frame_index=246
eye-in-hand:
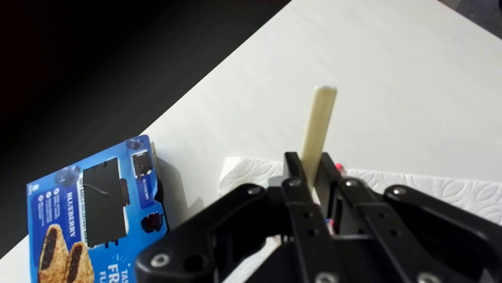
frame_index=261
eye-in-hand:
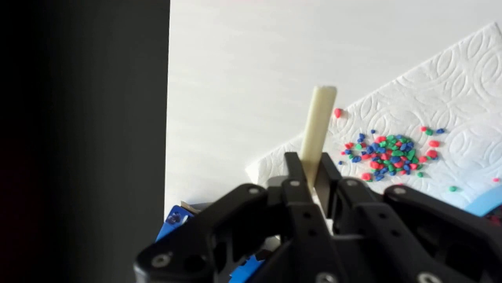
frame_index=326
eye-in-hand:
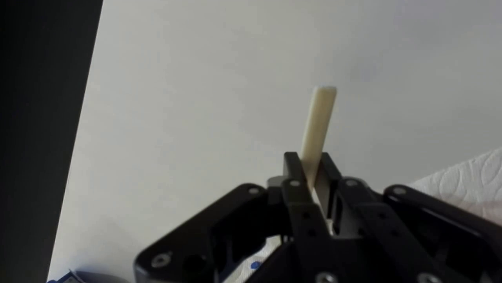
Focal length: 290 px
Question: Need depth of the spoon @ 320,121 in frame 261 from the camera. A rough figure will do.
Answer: 144 mm

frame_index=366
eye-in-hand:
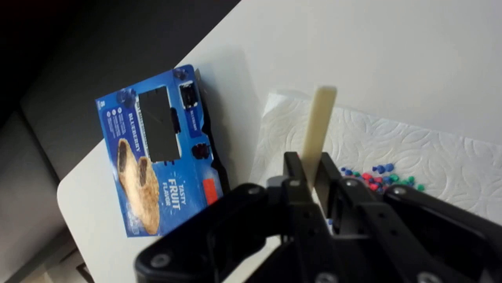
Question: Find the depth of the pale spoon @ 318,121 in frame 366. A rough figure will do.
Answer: 146 mm

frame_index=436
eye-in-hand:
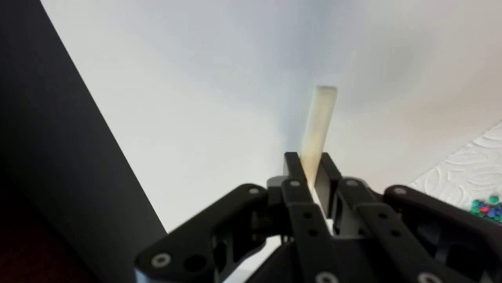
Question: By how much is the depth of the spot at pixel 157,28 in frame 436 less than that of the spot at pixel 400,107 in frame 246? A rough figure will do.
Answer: 136 mm

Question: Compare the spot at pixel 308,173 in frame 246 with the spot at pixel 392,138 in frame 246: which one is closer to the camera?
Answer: the spot at pixel 308,173 in frame 246

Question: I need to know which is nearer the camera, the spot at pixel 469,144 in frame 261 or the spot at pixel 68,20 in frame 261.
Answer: the spot at pixel 469,144 in frame 261

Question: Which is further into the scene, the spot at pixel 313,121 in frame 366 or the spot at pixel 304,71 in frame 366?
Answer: the spot at pixel 304,71 in frame 366

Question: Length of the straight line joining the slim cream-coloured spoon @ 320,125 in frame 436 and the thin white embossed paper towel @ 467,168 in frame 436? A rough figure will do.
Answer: 111 mm

